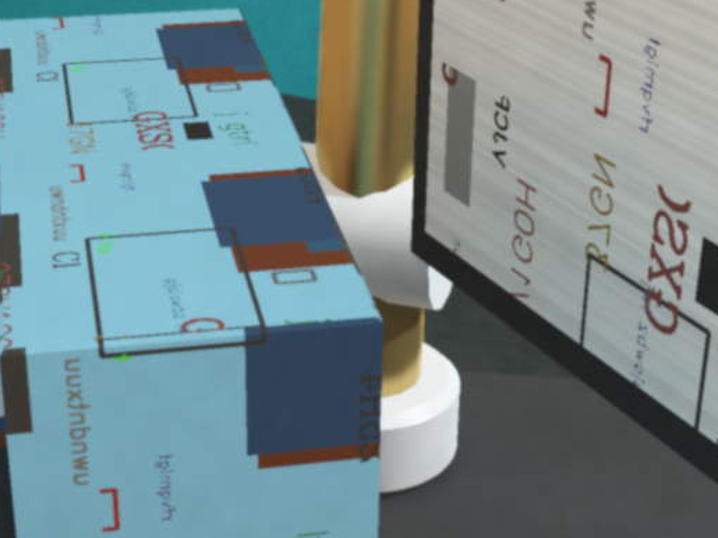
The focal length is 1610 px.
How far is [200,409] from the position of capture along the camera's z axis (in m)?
0.254

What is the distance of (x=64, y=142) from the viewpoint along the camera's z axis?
31.4 cm

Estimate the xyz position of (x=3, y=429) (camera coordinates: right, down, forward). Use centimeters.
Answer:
(-9.4, 4.3, 42.8)

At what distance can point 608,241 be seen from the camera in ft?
1.370

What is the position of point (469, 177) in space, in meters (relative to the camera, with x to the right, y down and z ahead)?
(0.032, -0.027, 0.471)

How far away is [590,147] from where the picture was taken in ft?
1.363

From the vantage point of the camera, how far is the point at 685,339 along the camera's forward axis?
0.398 metres

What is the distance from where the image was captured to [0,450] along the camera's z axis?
1.412ft

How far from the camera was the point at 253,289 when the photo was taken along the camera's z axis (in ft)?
0.857

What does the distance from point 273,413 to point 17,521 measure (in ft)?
0.145

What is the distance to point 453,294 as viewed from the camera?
2.596 metres

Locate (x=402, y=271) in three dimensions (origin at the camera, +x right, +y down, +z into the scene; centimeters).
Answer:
(1.5, 0.1, 55.3)

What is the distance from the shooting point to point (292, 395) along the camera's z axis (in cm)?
25.6
